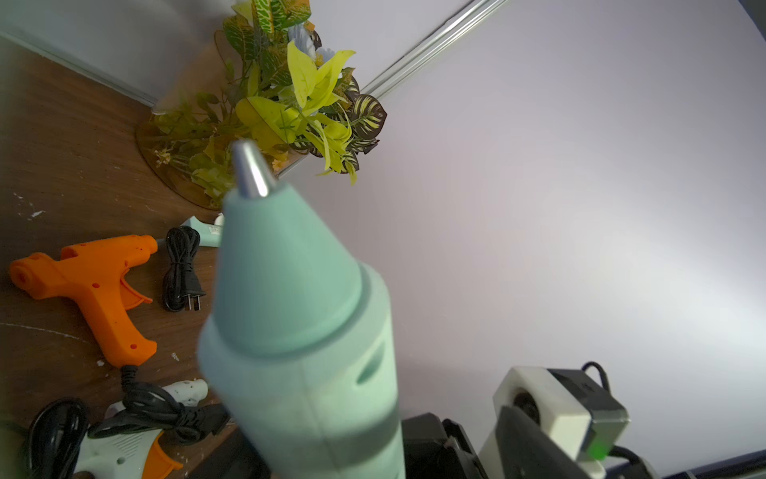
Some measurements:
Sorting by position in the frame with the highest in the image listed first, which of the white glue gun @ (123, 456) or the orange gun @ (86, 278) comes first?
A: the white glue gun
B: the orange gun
B: the orange gun
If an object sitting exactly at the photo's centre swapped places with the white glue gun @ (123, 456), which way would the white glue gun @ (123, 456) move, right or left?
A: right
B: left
A: right
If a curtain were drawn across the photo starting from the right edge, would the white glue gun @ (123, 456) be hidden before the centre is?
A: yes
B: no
B: no
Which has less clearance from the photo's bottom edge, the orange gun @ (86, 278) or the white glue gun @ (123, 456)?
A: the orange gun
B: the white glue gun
B: the white glue gun
